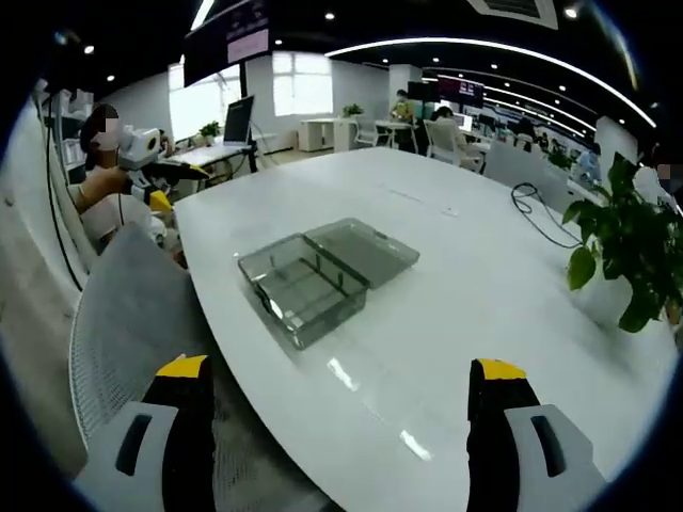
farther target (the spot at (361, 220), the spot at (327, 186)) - the spot at (327, 186)
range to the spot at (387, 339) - 26.1 cm
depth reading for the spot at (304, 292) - 32.2 cm
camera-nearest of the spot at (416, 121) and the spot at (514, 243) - the spot at (514, 243)
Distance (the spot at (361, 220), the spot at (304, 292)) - 24.0 cm
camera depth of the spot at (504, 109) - 378.0 cm
